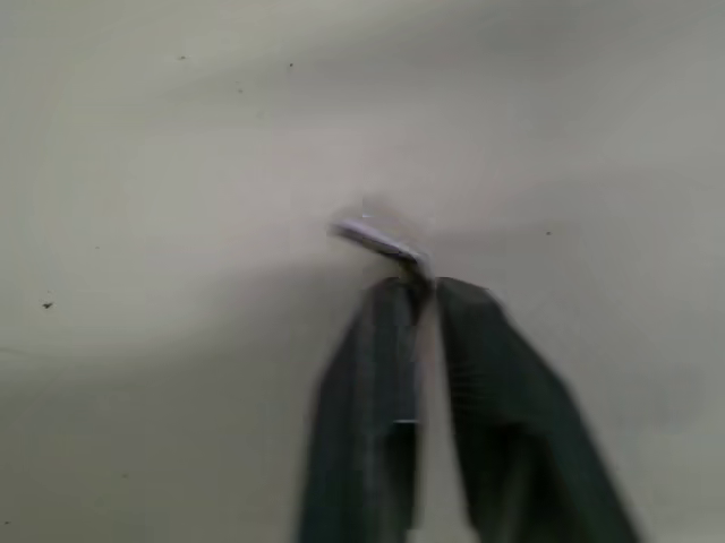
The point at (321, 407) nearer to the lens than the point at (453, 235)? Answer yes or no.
Yes

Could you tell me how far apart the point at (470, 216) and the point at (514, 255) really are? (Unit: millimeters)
14 millimeters

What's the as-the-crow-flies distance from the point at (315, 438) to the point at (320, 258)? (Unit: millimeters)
49 millimeters

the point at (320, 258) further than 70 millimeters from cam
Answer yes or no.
Yes

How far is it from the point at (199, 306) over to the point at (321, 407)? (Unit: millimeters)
52 millimeters

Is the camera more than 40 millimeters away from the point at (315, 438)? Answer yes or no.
Yes

